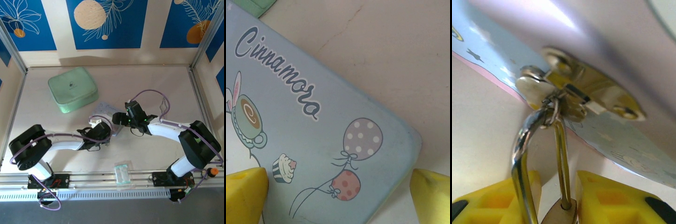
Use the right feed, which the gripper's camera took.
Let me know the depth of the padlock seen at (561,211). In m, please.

0.079 meters

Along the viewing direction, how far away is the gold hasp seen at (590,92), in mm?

51 millimeters

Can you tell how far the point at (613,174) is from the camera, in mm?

116 millimeters

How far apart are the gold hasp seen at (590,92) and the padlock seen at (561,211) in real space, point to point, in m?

0.056 meters

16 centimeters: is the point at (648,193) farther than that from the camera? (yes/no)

no

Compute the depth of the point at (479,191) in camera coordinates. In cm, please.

6.8 centimeters

